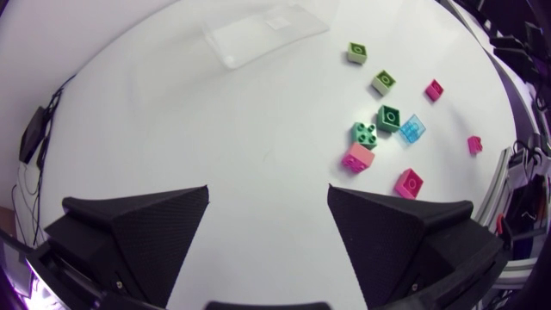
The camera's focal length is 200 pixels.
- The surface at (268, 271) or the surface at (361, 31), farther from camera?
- the surface at (361, 31)
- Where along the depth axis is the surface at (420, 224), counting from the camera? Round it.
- 4 cm
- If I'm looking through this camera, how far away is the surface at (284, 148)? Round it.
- 26 cm
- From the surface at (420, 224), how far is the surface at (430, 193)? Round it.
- 28 cm
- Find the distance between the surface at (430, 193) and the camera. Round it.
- 22 cm
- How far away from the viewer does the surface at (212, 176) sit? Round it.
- 25 cm
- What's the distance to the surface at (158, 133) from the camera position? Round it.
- 28 cm
